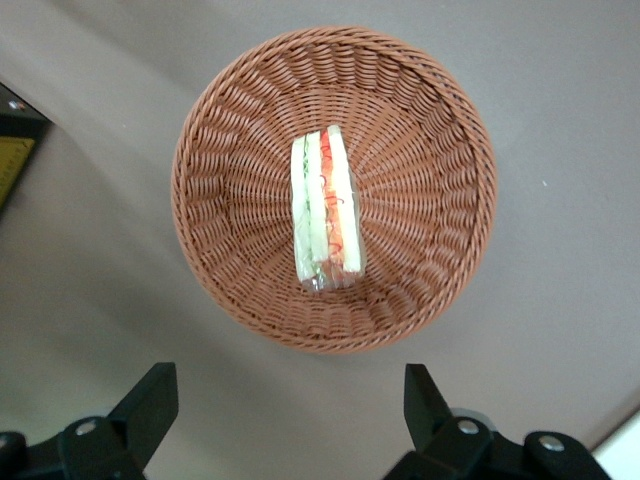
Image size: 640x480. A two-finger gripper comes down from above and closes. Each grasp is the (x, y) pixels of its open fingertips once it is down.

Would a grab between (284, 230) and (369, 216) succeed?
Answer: Yes

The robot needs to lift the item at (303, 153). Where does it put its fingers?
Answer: [[280, 211], [368, 192]]

